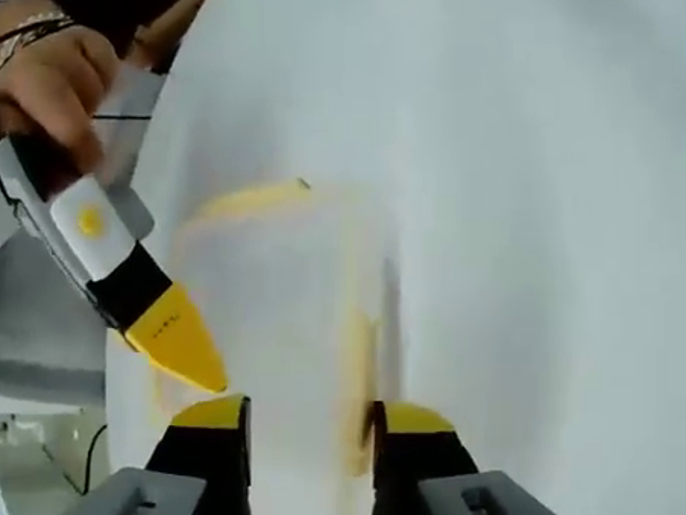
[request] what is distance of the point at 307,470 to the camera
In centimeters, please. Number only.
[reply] 17.8
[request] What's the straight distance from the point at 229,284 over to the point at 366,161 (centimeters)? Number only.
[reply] 13.4
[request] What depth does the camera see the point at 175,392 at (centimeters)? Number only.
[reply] 22.6
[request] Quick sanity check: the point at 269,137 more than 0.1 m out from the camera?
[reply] Yes.
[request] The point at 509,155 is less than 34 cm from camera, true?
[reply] Yes.
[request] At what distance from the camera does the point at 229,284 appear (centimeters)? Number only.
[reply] 23.0
